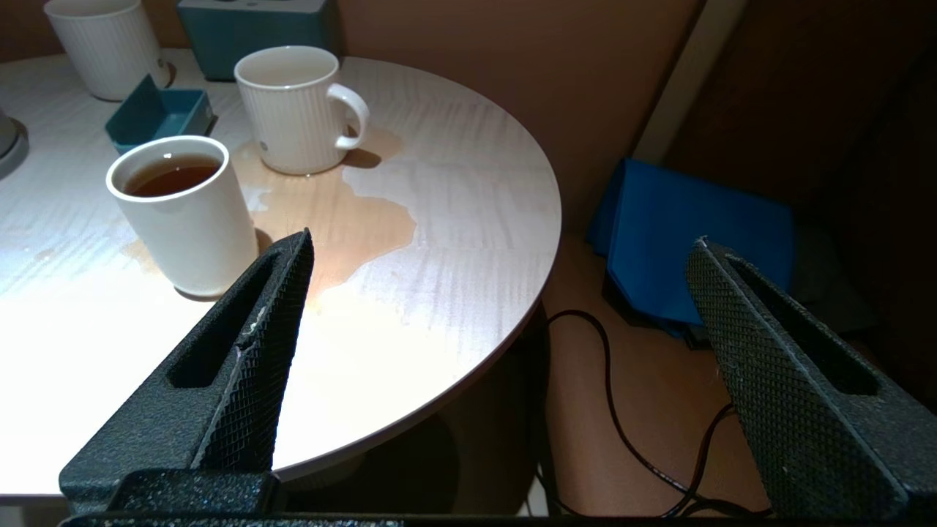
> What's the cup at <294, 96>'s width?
0.099 m
